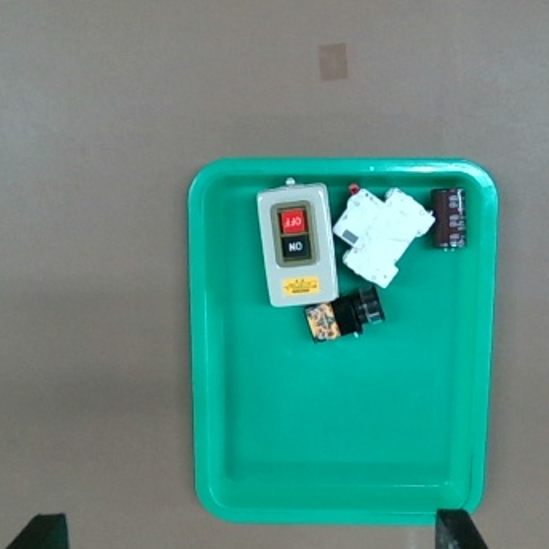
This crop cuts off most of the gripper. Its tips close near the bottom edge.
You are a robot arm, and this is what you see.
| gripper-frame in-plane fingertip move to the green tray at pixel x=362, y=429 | right by 7.4 cm; down by 10.8 cm |
